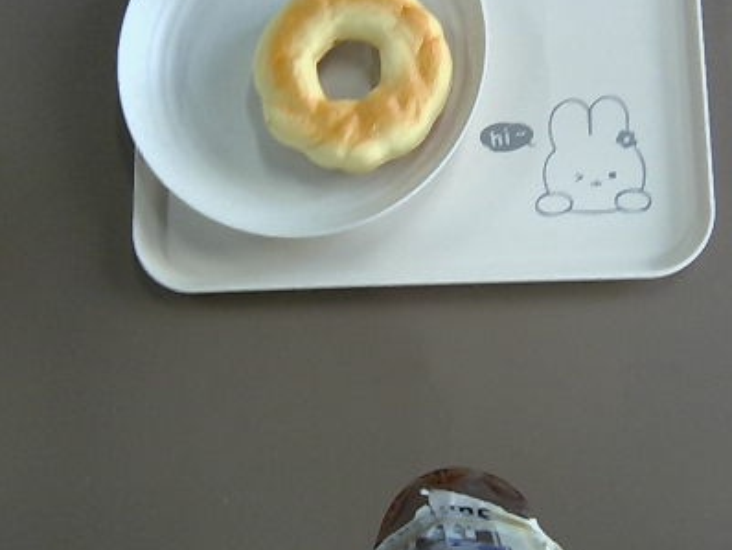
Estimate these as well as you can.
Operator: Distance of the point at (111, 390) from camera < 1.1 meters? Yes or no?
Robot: Yes
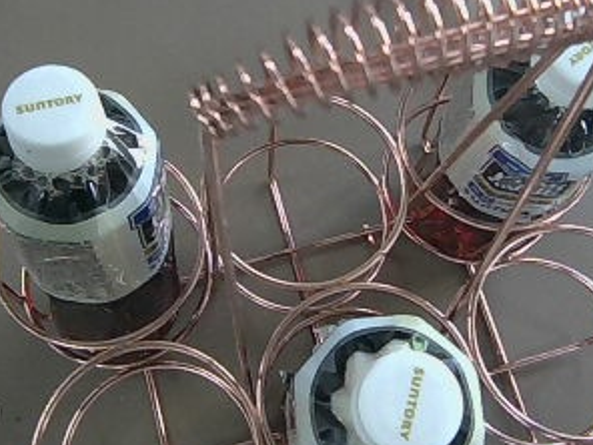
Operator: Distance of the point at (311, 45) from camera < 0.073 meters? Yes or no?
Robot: No
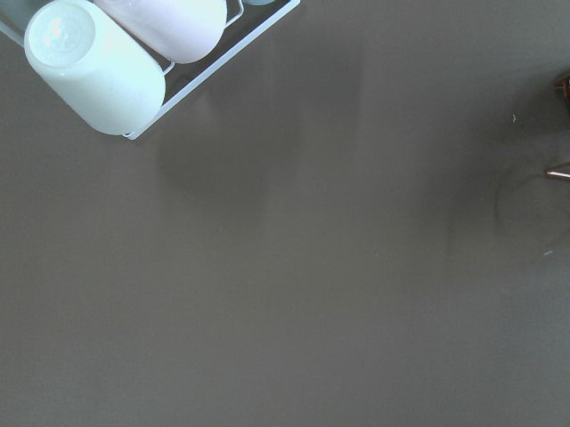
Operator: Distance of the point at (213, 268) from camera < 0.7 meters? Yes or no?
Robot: Yes
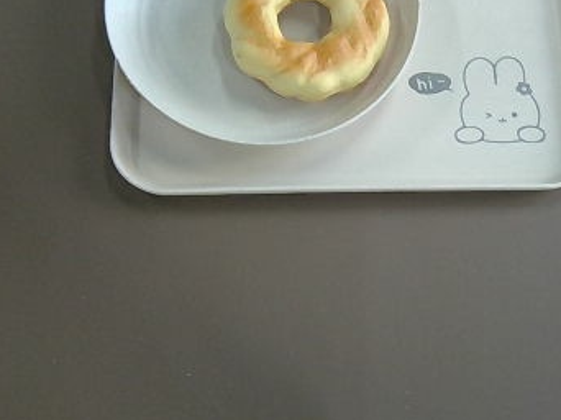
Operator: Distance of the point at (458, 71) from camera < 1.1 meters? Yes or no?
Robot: Yes
